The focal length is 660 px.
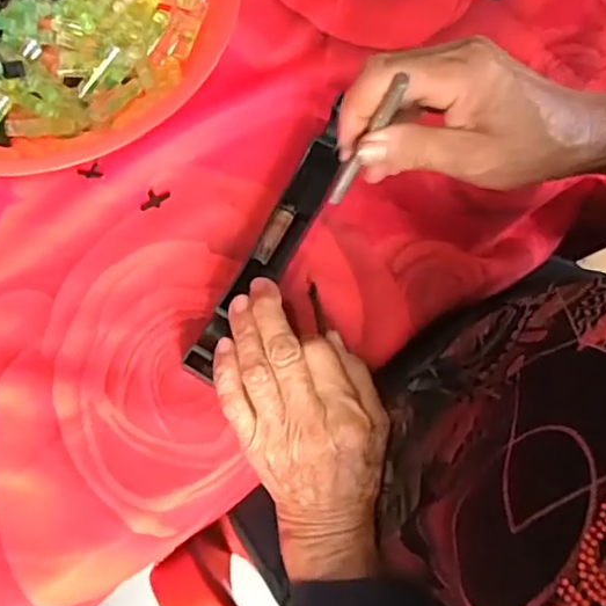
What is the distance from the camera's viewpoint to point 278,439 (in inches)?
13.73

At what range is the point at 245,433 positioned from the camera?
1.159ft

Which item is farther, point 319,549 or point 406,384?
point 406,384

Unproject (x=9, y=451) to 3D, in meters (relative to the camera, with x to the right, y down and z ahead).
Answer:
(-0.165, 0.083, 0.361)

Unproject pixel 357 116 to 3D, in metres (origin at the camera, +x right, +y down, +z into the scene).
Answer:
(0.025, -0.089, 0.312)

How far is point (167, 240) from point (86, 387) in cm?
10.1

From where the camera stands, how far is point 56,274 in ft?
1.27

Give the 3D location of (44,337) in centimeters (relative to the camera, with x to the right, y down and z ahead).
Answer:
(-15.3, 2.0, 37.8)

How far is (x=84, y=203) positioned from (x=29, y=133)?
0.05 m

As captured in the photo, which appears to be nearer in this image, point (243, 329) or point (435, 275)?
point (243, 329)

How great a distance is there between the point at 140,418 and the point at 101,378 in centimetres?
3.3

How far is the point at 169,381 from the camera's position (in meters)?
0.38

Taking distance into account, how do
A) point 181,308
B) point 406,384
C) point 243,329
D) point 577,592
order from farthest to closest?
point 406,384, point 181,308, point 243,329, point 577,592

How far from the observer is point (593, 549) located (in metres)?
0.21

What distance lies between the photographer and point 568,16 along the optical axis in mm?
488

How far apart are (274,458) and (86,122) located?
22.8 centimetres

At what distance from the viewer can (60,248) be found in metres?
0.39

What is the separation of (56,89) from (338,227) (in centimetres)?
19.8

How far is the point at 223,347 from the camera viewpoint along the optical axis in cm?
35.6

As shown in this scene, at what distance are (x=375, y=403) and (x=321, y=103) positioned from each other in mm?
199

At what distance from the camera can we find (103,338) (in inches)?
15.02

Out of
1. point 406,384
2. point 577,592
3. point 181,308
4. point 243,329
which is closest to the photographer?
point 577,592

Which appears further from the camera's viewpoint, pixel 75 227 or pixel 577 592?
pixel 75 227
